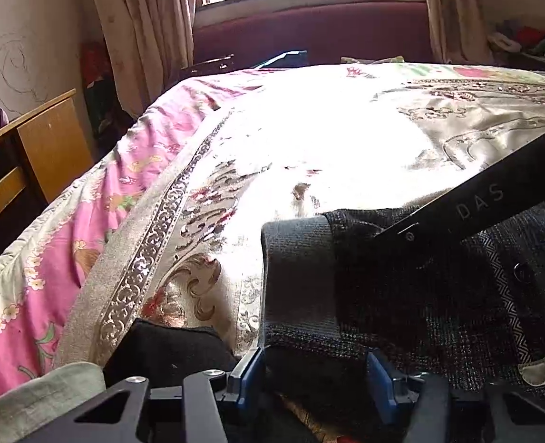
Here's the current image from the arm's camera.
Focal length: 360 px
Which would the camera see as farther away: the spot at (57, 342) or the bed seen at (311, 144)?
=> bed seen at (311, 144)
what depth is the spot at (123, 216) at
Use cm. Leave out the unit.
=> 39.5
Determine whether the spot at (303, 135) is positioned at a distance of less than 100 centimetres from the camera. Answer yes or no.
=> yes
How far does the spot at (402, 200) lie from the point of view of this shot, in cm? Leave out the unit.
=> 28.7
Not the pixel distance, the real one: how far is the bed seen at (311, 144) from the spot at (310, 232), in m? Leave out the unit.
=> 0.273
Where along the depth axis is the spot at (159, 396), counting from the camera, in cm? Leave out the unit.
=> 8.7
